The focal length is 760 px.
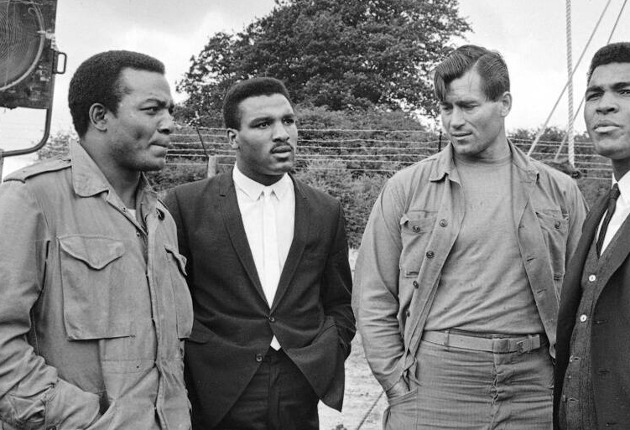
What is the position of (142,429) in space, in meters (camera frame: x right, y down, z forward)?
(-0.50, 0.62, 2.20)

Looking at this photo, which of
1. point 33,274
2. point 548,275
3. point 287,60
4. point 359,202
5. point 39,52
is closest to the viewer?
point 33,274

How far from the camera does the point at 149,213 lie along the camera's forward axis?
8.25ft

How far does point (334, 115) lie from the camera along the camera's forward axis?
73.2ft

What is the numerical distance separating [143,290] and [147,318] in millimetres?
85

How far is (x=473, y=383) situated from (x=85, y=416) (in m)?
1.43

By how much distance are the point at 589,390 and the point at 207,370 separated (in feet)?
4.79

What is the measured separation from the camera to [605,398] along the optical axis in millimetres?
2293

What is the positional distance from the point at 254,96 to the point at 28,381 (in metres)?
1.75

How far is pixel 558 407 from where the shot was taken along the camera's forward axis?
8.27 ft

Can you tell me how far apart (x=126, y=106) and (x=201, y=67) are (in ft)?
99.0

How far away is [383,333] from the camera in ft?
9.97

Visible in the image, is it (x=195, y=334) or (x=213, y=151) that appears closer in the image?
(x=195, y=334)

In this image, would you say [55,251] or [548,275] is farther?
[548,275]

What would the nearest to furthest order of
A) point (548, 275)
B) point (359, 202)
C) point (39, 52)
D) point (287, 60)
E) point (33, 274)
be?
point (33, 274) → point (548, 275) → point (39, 52) → point (359, 202) → point (287, 60)

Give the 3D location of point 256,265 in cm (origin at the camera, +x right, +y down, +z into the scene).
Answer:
(-25, 21, 323)

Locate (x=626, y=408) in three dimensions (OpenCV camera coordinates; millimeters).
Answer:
(920, 573, 2225)

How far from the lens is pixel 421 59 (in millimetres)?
29564

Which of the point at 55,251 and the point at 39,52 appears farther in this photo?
the point at 39,52

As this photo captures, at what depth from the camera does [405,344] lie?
3.01 m

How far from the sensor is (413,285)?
3.01 metres

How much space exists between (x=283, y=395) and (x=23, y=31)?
118 inches

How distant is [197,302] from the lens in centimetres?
320
